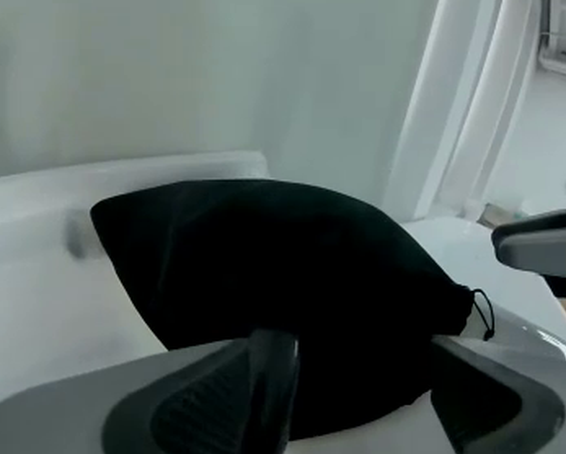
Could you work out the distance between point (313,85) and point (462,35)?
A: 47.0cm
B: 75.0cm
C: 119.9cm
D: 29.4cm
B
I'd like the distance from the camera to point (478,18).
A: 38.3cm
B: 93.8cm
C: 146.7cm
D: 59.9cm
D
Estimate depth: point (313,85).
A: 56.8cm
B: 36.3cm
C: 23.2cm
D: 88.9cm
A
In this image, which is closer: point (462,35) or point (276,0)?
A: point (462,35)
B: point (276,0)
B
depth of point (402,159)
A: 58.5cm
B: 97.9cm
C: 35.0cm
B
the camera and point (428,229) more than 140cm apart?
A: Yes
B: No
B
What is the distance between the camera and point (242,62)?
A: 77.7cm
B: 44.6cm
B
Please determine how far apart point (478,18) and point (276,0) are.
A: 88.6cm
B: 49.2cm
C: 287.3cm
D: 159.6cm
A
